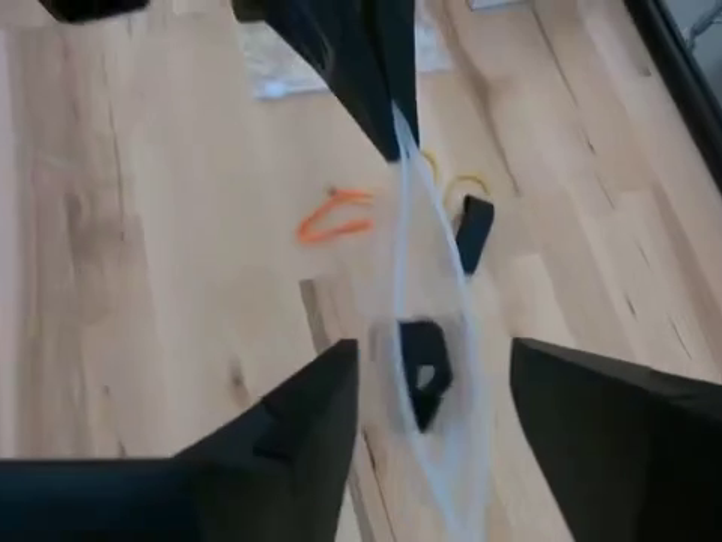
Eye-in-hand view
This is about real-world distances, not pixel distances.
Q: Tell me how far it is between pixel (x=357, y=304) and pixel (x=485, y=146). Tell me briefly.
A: 16.5 centimeters or so.
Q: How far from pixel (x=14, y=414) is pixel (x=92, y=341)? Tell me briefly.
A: Somewhere around 5.5 centimeters.
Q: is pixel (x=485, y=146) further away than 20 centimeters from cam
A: Yes
